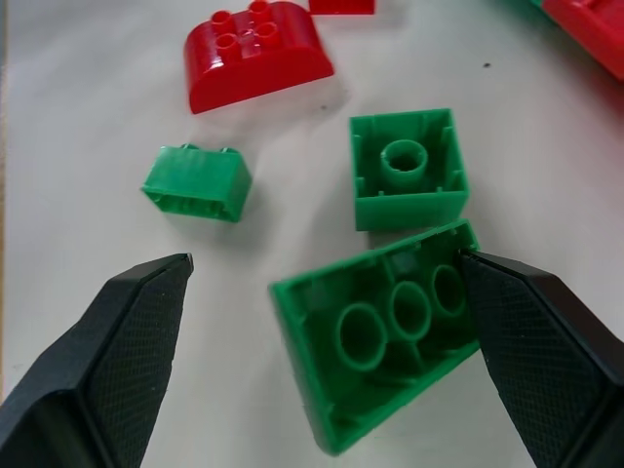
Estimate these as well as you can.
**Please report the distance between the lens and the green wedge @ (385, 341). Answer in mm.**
That's 88 mm.

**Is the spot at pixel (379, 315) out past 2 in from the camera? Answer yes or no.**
Yes

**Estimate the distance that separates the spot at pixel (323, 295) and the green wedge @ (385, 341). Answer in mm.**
Close to 18 mm.

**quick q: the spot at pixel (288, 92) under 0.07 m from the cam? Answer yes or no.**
No

